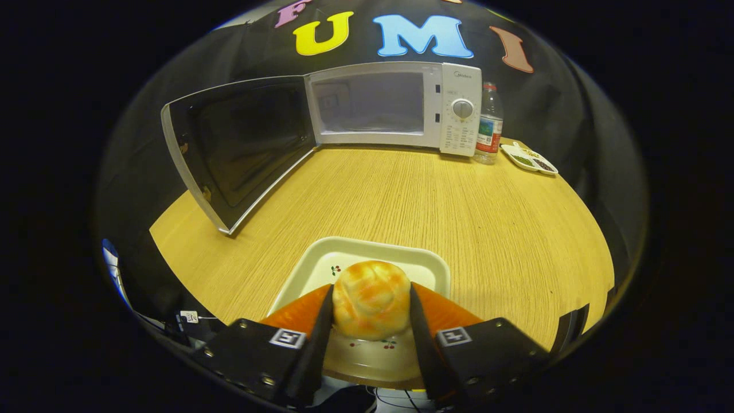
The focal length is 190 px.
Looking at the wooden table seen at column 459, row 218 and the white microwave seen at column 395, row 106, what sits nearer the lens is the wooden table.
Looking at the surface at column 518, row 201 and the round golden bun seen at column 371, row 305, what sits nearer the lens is the round golden bun seen at column 371, row 305.
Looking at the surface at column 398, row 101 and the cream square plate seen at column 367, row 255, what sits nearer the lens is the cream square plate seen at column 367, row 255.
